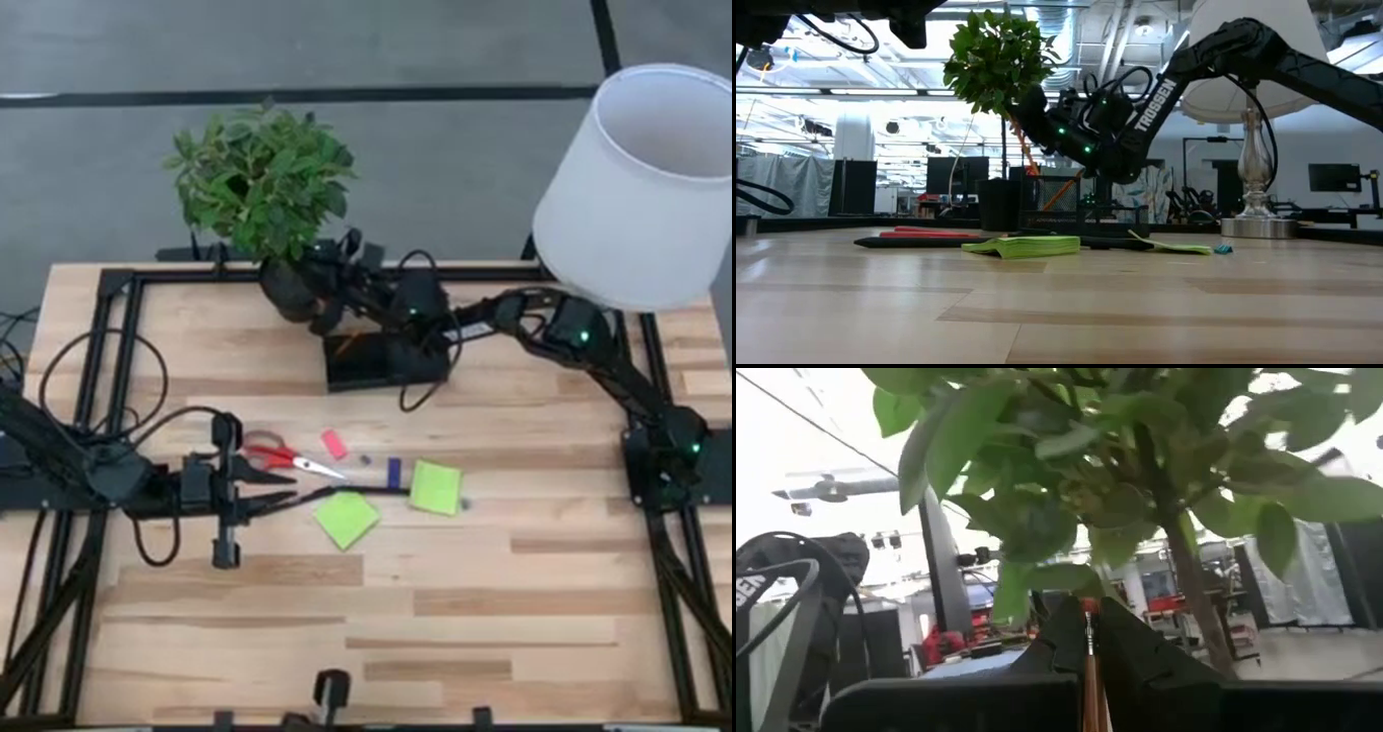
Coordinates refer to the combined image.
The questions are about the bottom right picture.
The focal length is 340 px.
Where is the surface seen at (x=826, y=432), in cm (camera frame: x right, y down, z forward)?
(-214.1, -108.5, 310.8)

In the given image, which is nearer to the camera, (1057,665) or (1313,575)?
(1057,665)

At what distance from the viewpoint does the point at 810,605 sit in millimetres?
391

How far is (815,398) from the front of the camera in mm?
2872

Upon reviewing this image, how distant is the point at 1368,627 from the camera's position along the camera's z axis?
4.048 metres

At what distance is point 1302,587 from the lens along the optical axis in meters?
4.614

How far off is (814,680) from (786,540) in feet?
0.529

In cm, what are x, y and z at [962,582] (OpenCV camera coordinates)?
(-28.0, 9.4, 97.8)

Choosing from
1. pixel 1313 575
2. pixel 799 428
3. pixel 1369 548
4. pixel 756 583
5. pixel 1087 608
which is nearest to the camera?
pixel 1087 608

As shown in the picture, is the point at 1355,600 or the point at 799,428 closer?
the point at 799,428

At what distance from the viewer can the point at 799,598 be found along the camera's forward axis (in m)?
0.378

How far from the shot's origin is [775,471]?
3.277 m

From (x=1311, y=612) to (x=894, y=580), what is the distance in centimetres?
543.0

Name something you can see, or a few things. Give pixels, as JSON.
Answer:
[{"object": "thin orange pencil", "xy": [1090, 665]}]

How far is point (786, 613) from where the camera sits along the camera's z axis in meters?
0.366

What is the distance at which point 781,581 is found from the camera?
0.376 m

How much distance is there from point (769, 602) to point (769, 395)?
3279 millimetres

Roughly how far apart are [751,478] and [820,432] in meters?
0.812
